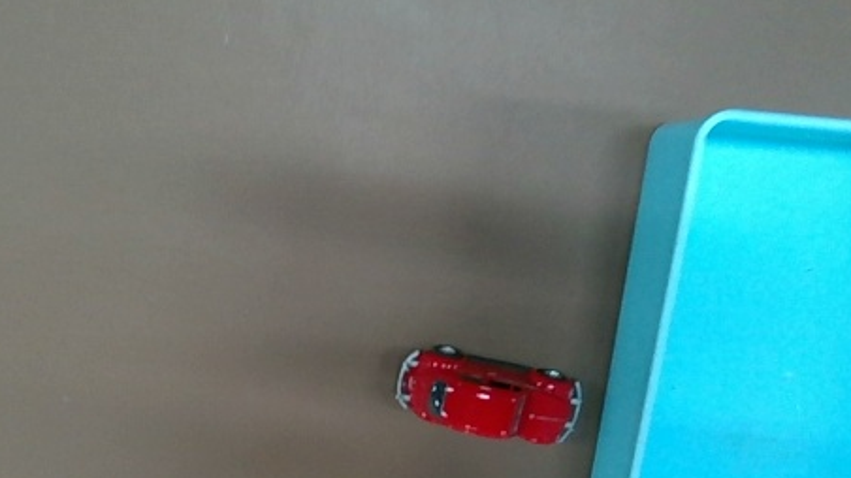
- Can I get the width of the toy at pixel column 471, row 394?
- 4.9 centimeters.
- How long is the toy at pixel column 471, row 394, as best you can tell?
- 11.4 centimeters.
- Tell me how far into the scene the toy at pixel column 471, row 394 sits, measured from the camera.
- 44.5 centimeters.
